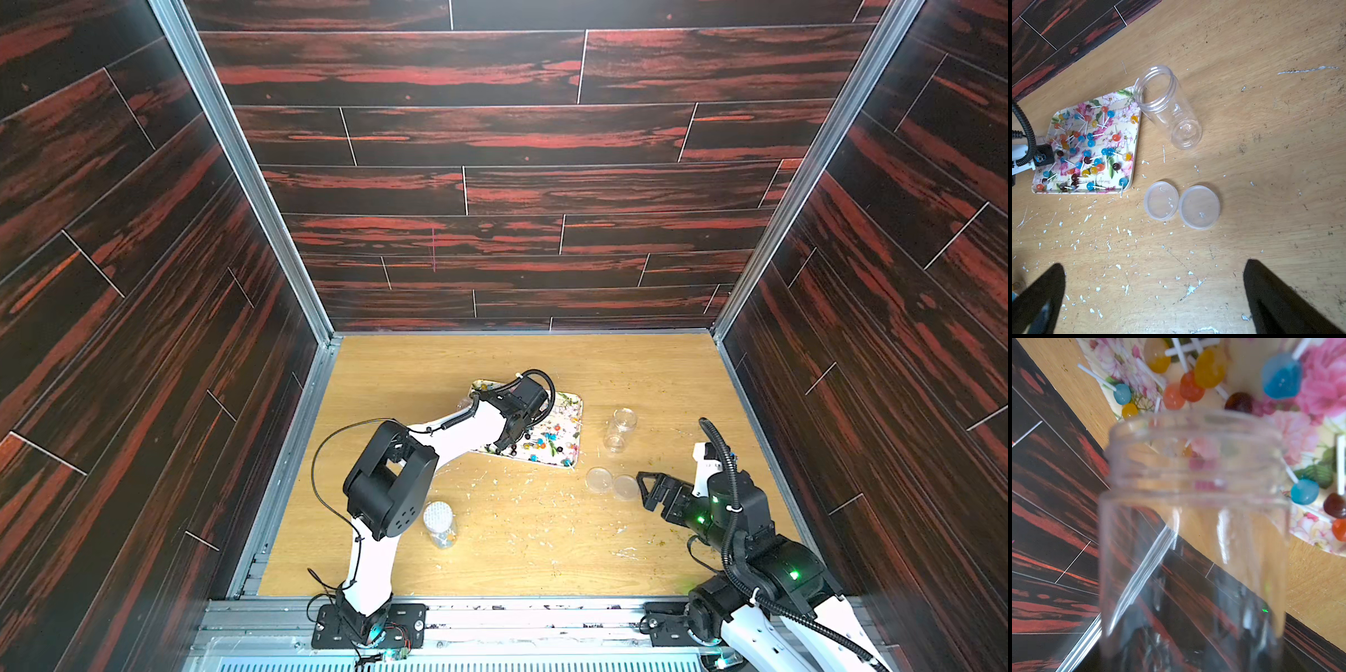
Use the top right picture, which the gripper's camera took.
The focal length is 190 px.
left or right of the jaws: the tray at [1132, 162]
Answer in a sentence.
I'd say left.
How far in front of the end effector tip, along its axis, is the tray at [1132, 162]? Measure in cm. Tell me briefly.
23.1 centimetres forward.
